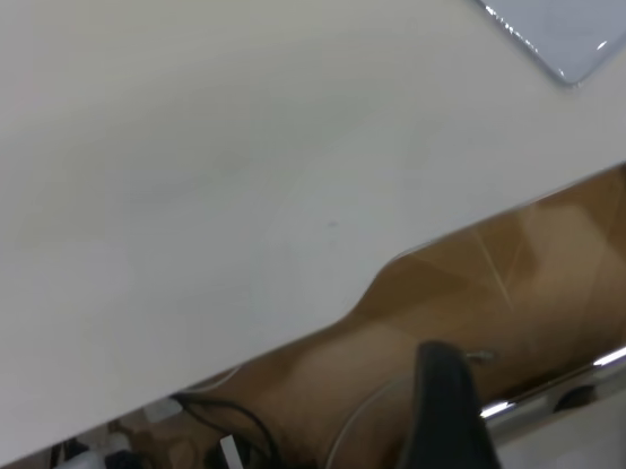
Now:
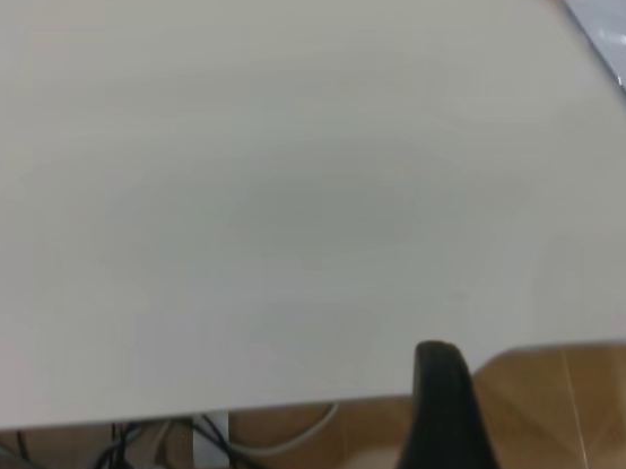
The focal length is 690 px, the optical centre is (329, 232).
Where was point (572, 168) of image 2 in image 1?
[405, 59]
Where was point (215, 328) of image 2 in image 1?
[94, 336]
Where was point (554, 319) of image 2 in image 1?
[425, 217]
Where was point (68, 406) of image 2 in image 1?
out of view
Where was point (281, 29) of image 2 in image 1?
out of view
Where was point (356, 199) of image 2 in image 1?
[199, 156]
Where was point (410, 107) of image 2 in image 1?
[226, 40]
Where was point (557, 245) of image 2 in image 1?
[411, 143]
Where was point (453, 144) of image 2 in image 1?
[281, 67]
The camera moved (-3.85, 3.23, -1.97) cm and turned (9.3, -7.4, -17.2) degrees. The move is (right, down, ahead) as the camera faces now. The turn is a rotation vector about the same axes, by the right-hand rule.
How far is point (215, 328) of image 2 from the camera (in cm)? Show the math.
Match in image 1: (94, 336)
Lens distortion: small
Without the rotation = (94, 336) rotated by (-9.3, 7.4, 17.2) degrees = (147, 385)
Shift in x = 147 - 215 = -68 px
Pixels from centre = 147 - 329 = -182 px
Depth = (focal length * move right - pixels from centre * move ahead) / shift = (690 * (-3.85) - (-182) * (-1.97)) / (-68) = (-2656.5 - 358.54) / (-68) = -3015.04 / (-68) = 44.3 cm
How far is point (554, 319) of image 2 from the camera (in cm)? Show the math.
Match in image 1: (425, 217)
Lens distortion: small
Without the rotation = (425, 217) rotated by (-9.3, 7.4, 17.2) degrees = (502, 373)
Shift in y = 373 - 319 = 54 px
Pixels from centre = 373 - 232 = 141 px
Depth = (focal length * move down - pixels from centre * move ahead) / shift = (690 * 3.23 - 141 * (-1.97)) / 54 = (2228.7 - (-277.77)) / 54 = 2506.47 / 54 = 46.4 cm
